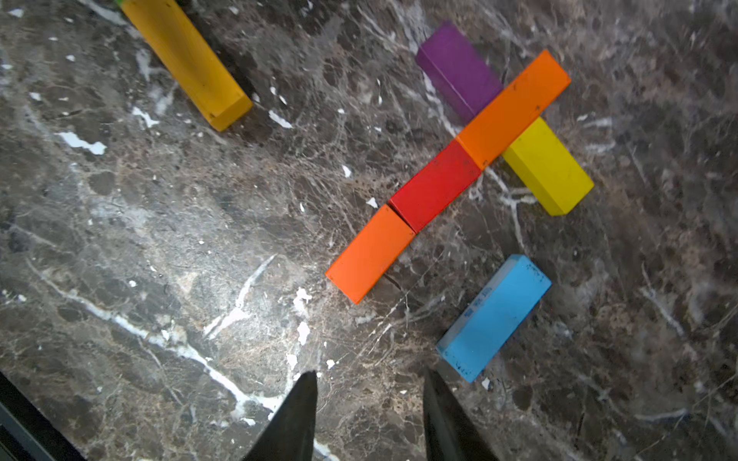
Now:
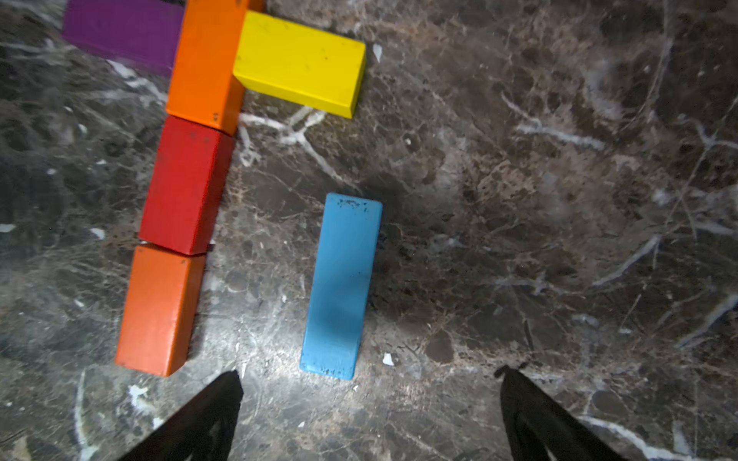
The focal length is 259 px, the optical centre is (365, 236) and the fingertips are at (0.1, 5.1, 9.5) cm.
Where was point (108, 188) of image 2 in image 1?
[372, 148]
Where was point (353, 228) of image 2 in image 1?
[527, 287]
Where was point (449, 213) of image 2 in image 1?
[575, 313]
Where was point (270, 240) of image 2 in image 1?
[456, 254]
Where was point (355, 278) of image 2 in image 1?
[511, 320]
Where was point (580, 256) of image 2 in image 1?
[636, 392]
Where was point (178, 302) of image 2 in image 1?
[390, 259]
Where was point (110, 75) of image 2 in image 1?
[419, 82]
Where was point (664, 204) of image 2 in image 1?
[699, 392]
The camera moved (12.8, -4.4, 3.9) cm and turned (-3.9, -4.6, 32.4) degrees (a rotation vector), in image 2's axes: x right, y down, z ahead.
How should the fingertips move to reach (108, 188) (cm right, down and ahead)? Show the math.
In image 1: (372, 148)
Lens distortion: small
With the camera's turn undone = (372, 148) rotated by (3.9, 4.6, -32.4) degrees = (338, 133)
Disparity in x = 338 - 108 = 230 px
Pixels from centre = 338 - 365 = -27 px
Depth = (focal length × move right - pixels from centre × move ahead) / disparity = (259 × 12.8 - (-27) × 3.9) / 230 = (3315.2 - (-105.3)) / 230 = 3420.5 / 230 = 14.9 cm
Right of the camera ≈ -14.8 cm
Down from the camera ≈ -2.6 cm
Offset = (right, down, depth) - fingertips = (-14.8, -2.6, 14.9) - (0.1, 5.1, 9.5) = (-14.9, -7.7, 5.4) cm
If I closed now, would that point be between the fingertips? no
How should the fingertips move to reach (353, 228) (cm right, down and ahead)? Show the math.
In image 1: (527, 287)
Lens distortion: small
With the camera's turn undone = (527, 287) rotated by (3.9, 4.6, -32.4) degrees = (554, 166)
Disparity in x = 554 - 353 = 201 px
Pixels from centre = 554 - 365 = 189 px
Depth = (focal length × move right - pixels from centre × move ahead) / disparity = (259 × 12.8 - 189 × 3.9) / 201 = (3315.2 - 737.1) / 201 = 2578.1 / 201 = 12.8 cm
Right of the camera = (x - centre x) × depth / focal length = (353 - 365) × 12.8 / 259 = -0.6 cm
Down from the camera = (y - centre y) × depth / focal length = (228 - 236) × 12.8 / 259 = -0.4 cm
Offset = (right, down, depth) - fingertips = (-0.6, -0.4, 12.8) - (0.1, 5.1, 9.5) = (-0.7, -5.5, 3.3) cm
If I closed now, would that point be between the fingertips? no
